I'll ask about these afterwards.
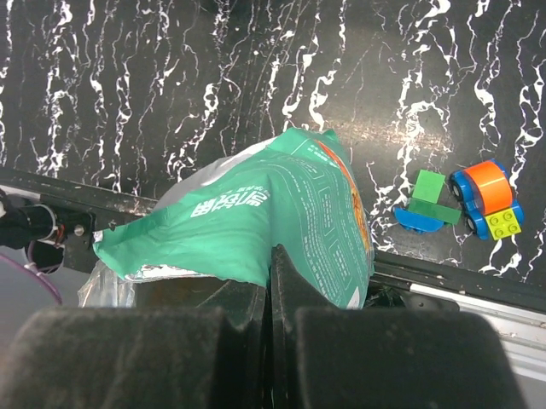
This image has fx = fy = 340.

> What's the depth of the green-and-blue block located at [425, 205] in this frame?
43.4 cm
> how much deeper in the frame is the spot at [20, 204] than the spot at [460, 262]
15.9 cm
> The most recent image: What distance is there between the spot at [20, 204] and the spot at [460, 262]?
75.3 cm
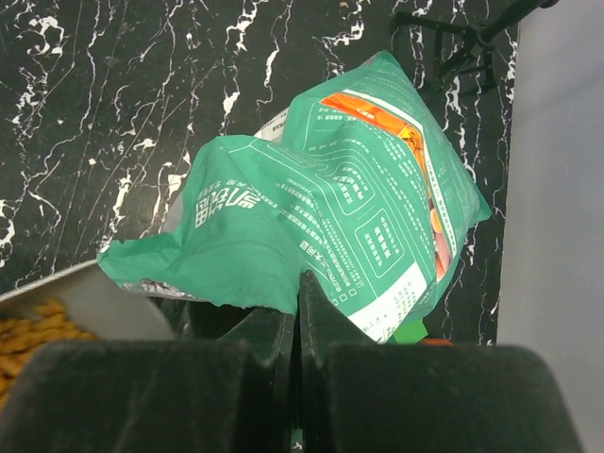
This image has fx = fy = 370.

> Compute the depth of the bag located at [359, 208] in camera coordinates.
17.0 cm
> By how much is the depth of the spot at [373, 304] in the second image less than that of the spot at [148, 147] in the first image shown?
39.4 cm
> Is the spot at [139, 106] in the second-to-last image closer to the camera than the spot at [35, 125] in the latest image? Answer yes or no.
no
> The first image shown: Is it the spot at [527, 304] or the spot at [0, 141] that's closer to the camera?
the spot at [527, 304]
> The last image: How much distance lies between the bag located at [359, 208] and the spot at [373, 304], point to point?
4.4 cm
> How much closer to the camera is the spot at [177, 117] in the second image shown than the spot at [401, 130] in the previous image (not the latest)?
7.3 cm
